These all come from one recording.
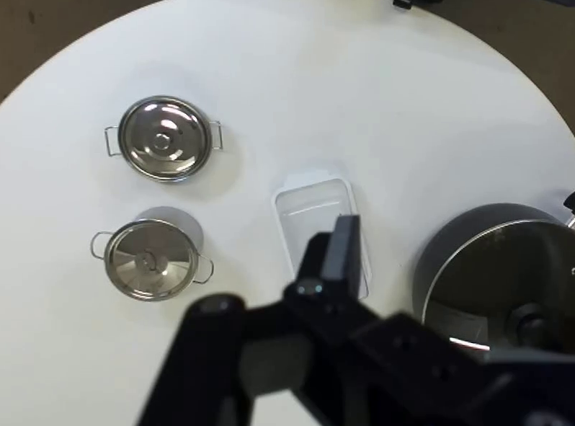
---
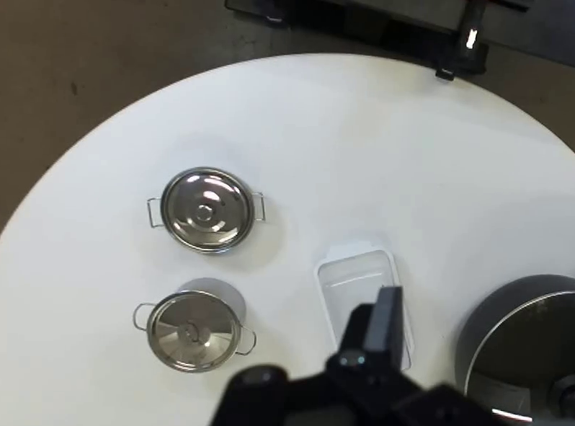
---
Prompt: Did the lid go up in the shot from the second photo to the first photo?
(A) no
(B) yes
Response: B

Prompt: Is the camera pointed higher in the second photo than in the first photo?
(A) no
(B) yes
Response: B

